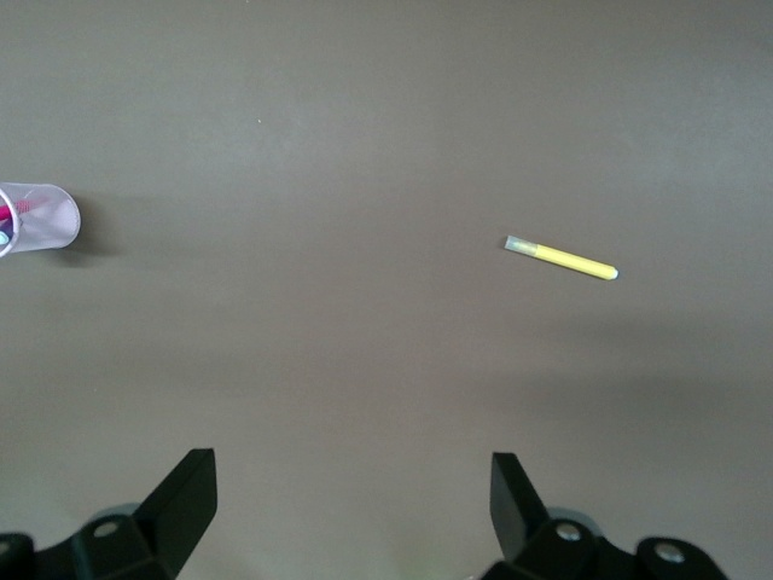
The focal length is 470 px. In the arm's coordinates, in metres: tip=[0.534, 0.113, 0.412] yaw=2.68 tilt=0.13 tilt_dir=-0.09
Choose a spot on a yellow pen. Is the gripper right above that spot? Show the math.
Yellow pen: pixel (562, 259)
Spot straight below the gripper: (418, 285)
Offset right in the image ~ 0.167 m
Offset up in the image ~ 0.032 m
Image right, in the arm's axes = (cos(yaw), sin(yaw)) = (cos(2.68), sin(2.68)) = (-0.895, 0.445)
Image up, in the arm's axes = (-sin(yaw), cos(yaw)) = (-0.445, -0.895)
Move = offset right * image right + offset up * image up = 0.167 * (-0.895, 0.445) + 0.032 * (-0.445, -0.895) = (-0.164, 0.046) m
New position = tip + move = (0.534, 0.113) + (-0.164, 0.046) = (0.370, 0.159) m
Length of the move = sqrt((-0.164)**2 + 0.046**2) = 0.170 m
Lined up (within 0.02 m)? 0.170 >= 0.02, so no
